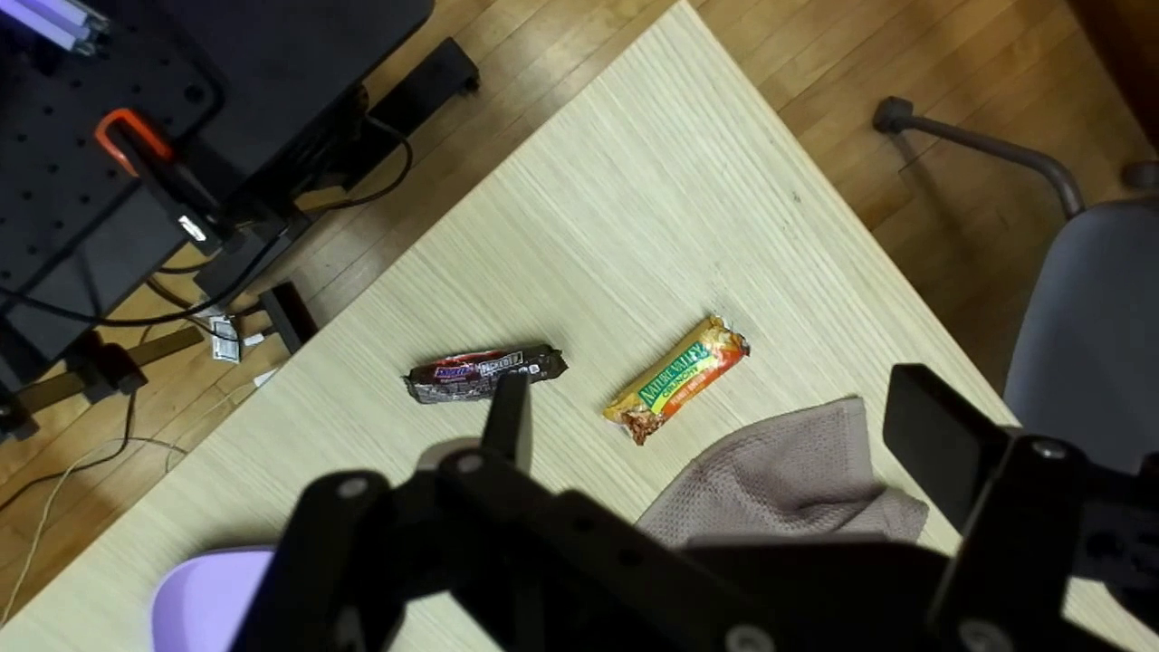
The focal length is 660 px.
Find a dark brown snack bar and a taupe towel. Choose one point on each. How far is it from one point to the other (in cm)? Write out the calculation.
Dark brown snack bar: pixel (460, 377), depth: about 52.3 cm
Taupe towel: pixel (779, 483), depth: about 57.7 cm
Gap in the image plane: about 28.5 cm
Depth gap = 57.7 - 52.3 = 5.4 cm
Distance = sqrt(gap in the image plane^2 + depth gap^2) = sqrt(28.5^2 + 5.4^2) = 29.0 cm
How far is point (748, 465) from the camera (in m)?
0.564
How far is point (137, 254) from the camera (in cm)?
45.6
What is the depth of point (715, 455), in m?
0.566
